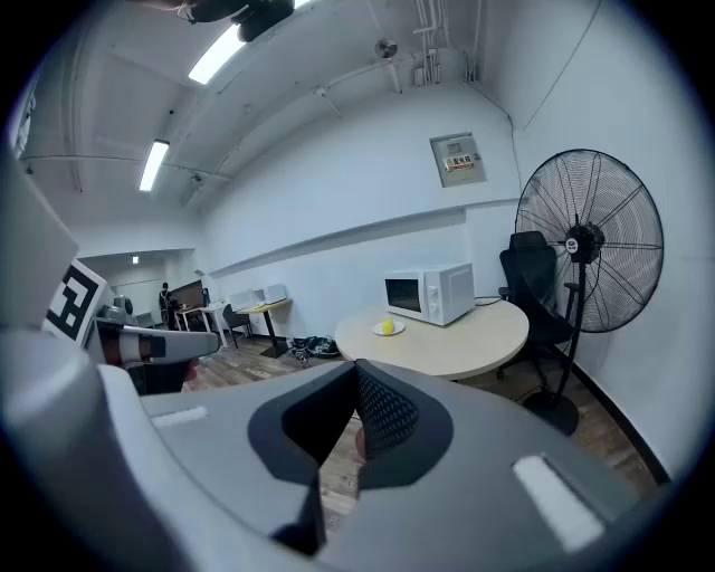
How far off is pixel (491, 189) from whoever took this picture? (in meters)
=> 1.23
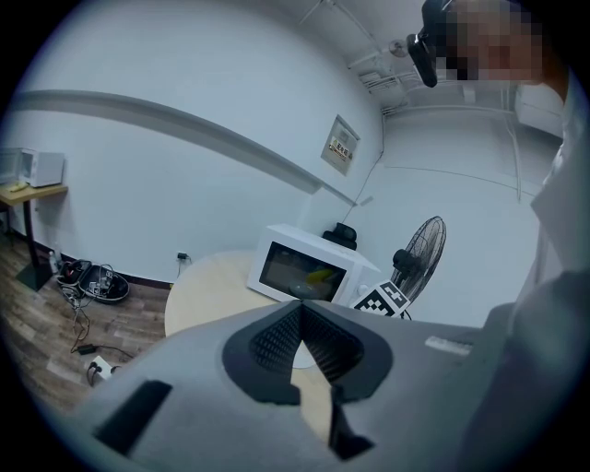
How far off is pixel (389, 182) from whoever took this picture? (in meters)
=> 1.56
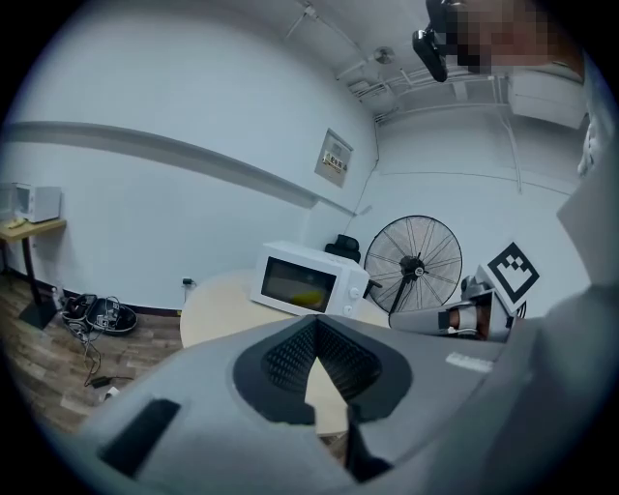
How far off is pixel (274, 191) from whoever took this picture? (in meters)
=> 1.36
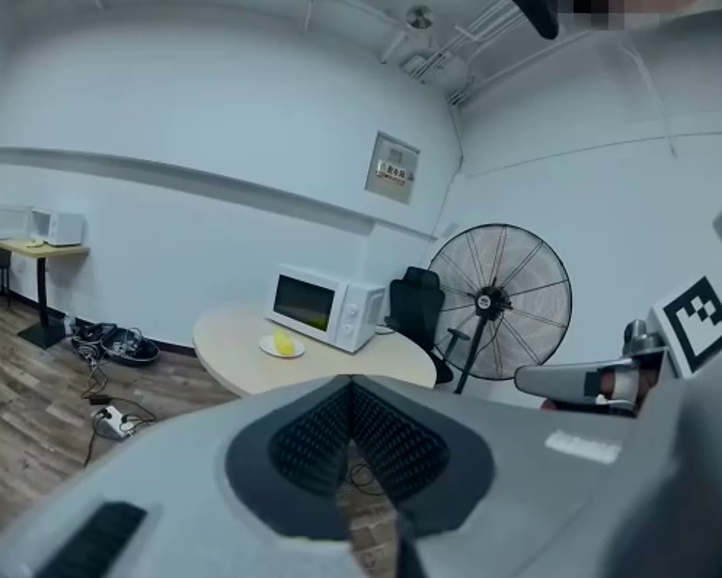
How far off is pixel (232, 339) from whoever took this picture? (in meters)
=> 0.66
